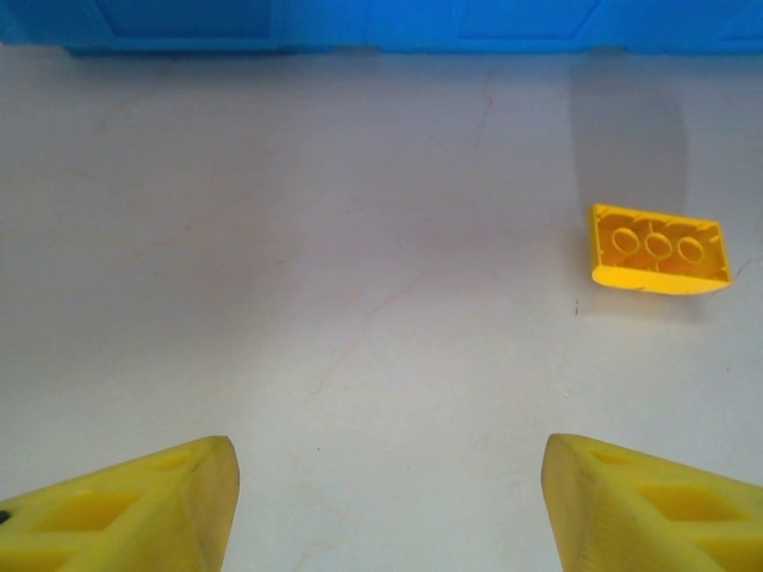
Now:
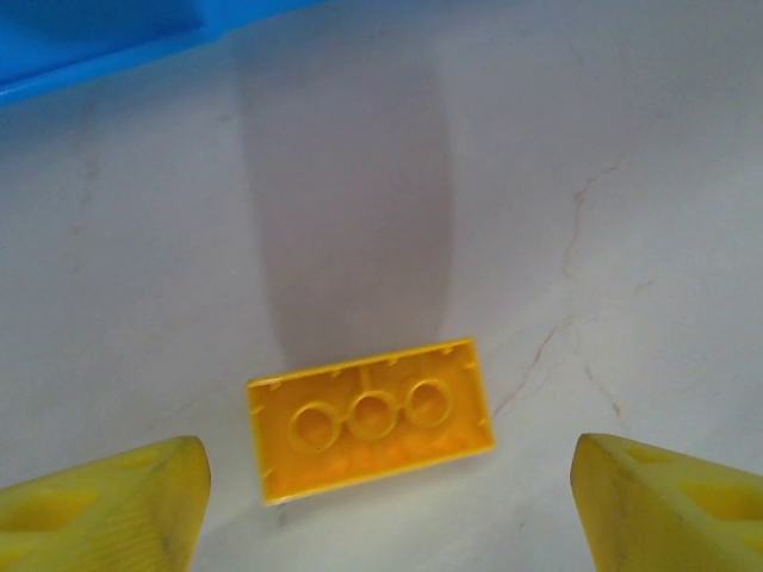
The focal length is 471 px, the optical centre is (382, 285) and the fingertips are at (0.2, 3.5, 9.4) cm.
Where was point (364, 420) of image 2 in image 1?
[652, 247]
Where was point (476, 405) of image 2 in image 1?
[719, 260]
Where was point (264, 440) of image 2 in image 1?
[597, 237]
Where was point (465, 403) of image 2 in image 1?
[712, 257]
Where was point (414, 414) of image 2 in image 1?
[681, 253]
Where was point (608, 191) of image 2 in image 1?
out of view
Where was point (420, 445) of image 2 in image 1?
[685, 269]
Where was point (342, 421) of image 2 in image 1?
[641, 243]
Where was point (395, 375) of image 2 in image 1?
[670, 230]
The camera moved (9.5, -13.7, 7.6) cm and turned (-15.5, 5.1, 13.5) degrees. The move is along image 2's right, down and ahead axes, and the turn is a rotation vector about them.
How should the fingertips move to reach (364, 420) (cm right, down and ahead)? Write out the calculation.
Match in image 1: (652, 247)
Lens distortion: small
Without the rotation = (652, 247) rotated by (15.5, -5.1, -13.5) degrees = (586, 57)
Shift in y = 57 - 420 = -363 px
Pixels from centre = 57 - 285 = -228 px
Depth = (focal length * move down - pixels from centre * move ahead) / shift = (471 * (-13.7) - (-228) * 7.6) / (-363) = (-6452.7 - (-1732.8)) / (-363) = -4719.9 / (-363) = 13.0 cm
Right of the camera = (x - centre x) * depth / focal length = (364 - 382) * 13.0 / 471 = -0.5 cm
Down from the camera = (y - centre y) * depth / focal length = (420 - 285) * 13.0 / 471 = 3.7 cm
From the fingertips = (right, down, depth) - fingertips = (-0.5, 3.7, 13.0) - (0.2, 3.5, 9.4) = (-0.7, 0.2, 3.6) cm
Between the fingers? no
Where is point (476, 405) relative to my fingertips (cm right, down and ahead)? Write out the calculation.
Match in image 1: (719, 260)
Lens distortion: small
Without the rotation = (719, 260) rotated by (15.5, -5.1, -13.5) degrees = (651, 57)
Shift in y = 57 - 405 = -348 px
Pixels from centre = 57 - 285 = -228 px
Depth = (focal length * move down - pixels from centre * move ahead) / shift = (471 * (-13.7) - (-228) * 7.6) / (-348) = (-6452.7 - (-1732.8)) / (-348) = -4719.9 / (-348) = 13.6 cm
Right of the camera = (x - centre x) * depth / focal length = (476 - 382) * 13.6 / 471 = 2.7 cm
Down from the camera = (y - centre y) * depth / focal length = (405 - 285) * 13.6 / 471 = 3.5 cm
From the fingertips = (right, down, depth) - fingertips = (2.7, 3.5, 13.6) - (0.2, 3.5, 9.4) = (2.5, 0.0, 4.2) cm
Between the fingers? no
